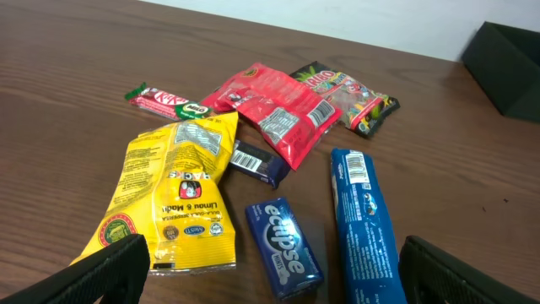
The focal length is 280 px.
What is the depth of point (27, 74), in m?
0.352
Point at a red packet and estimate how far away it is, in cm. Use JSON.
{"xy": [291, 114], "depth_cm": 31.2}
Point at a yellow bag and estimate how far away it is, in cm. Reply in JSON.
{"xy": [165, 207], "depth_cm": 20.2}
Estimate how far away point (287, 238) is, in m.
0.221
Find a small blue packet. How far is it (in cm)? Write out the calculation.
Location: (368, 248)
Edges: (338, 230), (391, 223)
Span in pixels = √((391 - 338)² + (230 - 223)²) = 53 px
Actual span ≈ 4.3 cm
Distance = focal length × actual span / span in pixels = 280 × 4.3 / 53 = 22.7 cm
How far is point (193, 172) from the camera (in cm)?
22.5
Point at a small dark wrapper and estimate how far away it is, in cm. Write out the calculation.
Location: (254, 161)
Edges: (233, 151), (285, 176)
Span in pixels = √((285 - 233)² + (176 - 151)²) = 58 px
Actual span ≈ 5.9 cm
Distance = focal length × actual span / span in pixels = 280 × 5.9 / 58 = 28.5 cm
